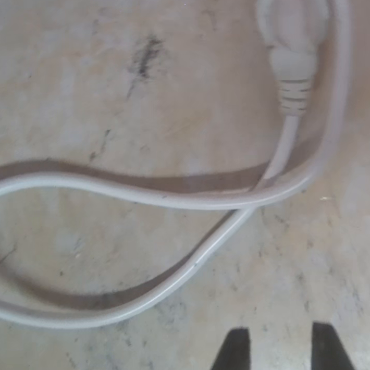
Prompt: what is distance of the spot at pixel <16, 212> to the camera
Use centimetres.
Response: About 22.5 centimetres from the camera.

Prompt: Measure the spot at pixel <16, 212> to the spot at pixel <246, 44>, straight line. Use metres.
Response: ~0.153 metres

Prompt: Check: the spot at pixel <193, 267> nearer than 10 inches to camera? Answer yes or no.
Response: yes

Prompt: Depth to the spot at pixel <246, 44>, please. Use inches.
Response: That's 6.8 inches.

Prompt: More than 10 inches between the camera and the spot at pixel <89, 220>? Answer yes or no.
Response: no

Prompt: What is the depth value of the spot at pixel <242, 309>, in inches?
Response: Approximately 7.3 inches.

